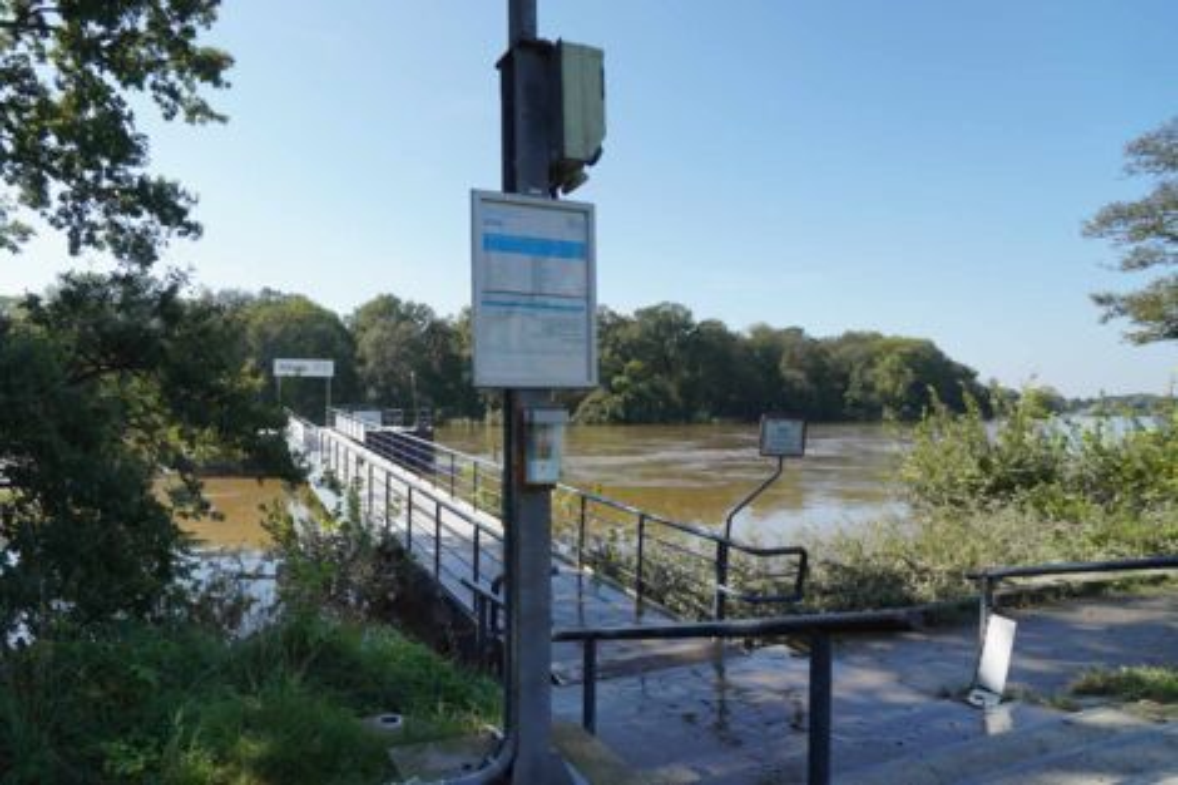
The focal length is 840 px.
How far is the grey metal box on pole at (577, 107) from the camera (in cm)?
211.5
